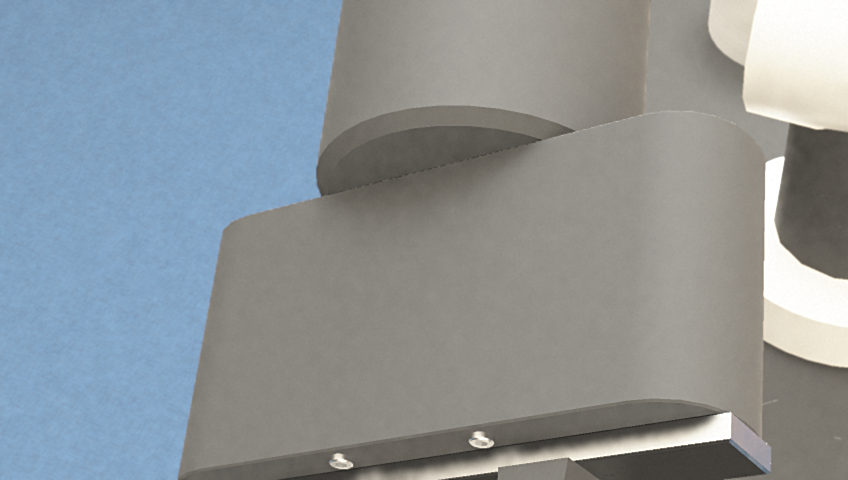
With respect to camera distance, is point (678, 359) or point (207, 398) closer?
point (678, 359)

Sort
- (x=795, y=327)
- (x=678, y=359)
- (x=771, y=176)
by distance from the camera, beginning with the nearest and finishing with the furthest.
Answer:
(x=678, y=359)
(x=795, y=327)
(x=771, y=176)

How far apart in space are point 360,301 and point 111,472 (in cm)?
170.1

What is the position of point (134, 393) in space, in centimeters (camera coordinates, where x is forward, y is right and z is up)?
(211.4, -34.3, -18.2)

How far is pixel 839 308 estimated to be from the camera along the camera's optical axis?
85.5cm

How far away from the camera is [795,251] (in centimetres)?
87.9

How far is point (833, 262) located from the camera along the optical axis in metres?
0.865

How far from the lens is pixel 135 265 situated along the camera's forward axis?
2280 millimetres

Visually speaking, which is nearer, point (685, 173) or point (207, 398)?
point (685, 173)

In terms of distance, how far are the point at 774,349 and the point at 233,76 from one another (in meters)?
1.777

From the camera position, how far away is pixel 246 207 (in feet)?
7.755

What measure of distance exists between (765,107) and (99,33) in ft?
6.434

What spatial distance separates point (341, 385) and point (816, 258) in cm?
54.5

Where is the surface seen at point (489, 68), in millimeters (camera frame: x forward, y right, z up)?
(369, 14, 35)

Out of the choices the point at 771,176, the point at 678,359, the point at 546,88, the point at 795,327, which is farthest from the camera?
the point at 771,176

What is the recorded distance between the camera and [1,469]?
6.650ft

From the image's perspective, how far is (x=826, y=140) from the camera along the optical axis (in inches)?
32.51

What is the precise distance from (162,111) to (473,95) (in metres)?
2.190

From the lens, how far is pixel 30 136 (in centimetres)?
247.7

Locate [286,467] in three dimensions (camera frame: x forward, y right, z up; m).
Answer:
(0.373, -0.029, -0.048)

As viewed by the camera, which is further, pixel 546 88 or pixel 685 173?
pixel 546 88

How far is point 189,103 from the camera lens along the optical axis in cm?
253.1

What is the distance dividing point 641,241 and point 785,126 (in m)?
0.698
